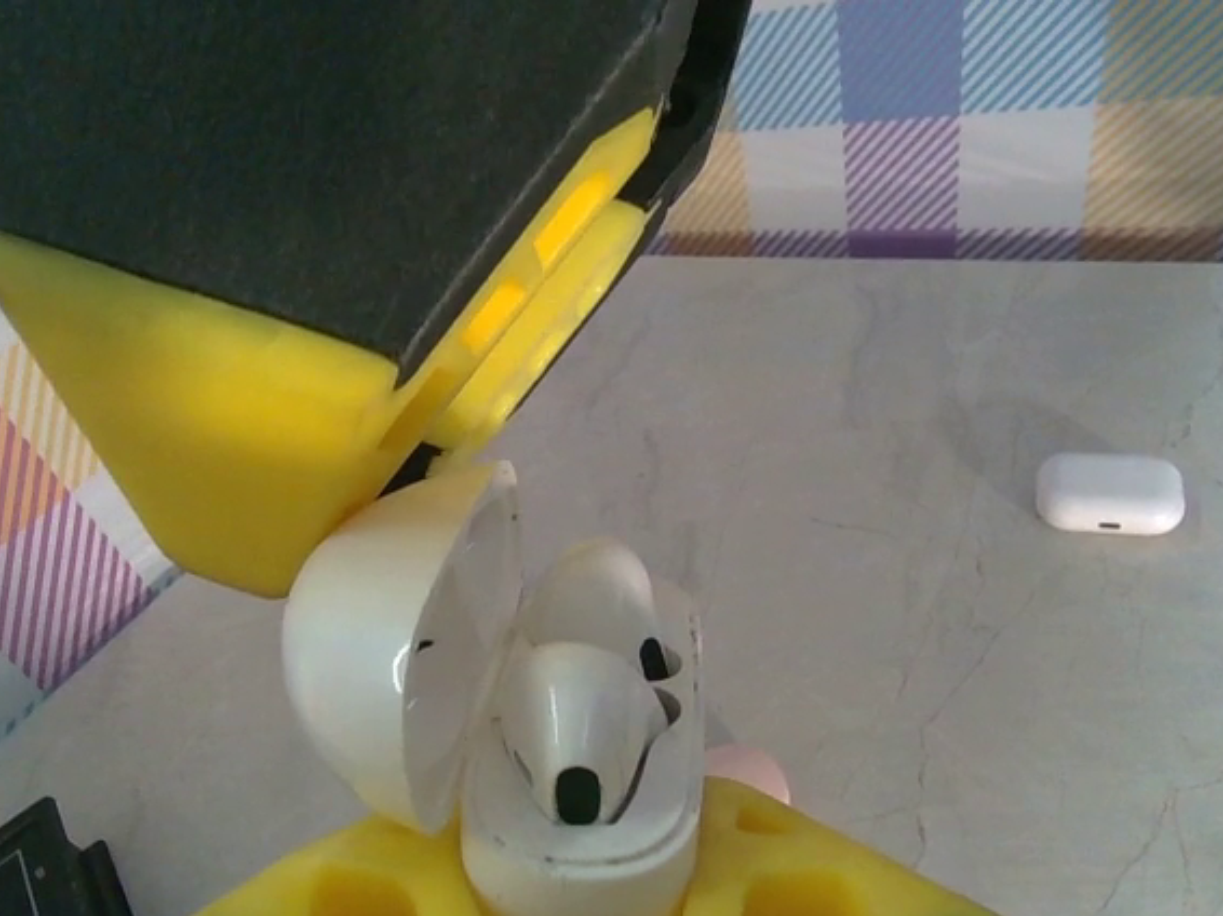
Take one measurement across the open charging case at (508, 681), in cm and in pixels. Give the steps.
True size ≈ 4.3 cm
Edges: (370, 506), (680, 898)
Size in pixels = sqrt((680 - 370)^2 + (898 - 506)^2) = 500 px
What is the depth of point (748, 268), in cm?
68.4
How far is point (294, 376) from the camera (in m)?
0.063
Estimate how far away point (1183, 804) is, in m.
0.296
